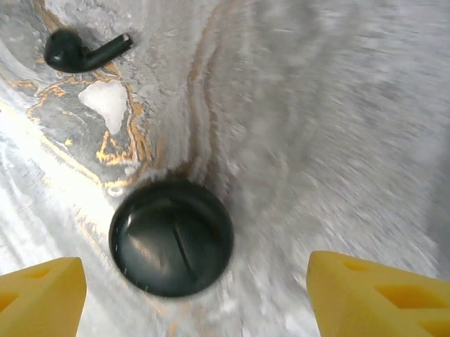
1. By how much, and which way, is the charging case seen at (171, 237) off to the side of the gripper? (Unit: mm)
9 mm left
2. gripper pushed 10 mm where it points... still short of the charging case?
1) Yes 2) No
1
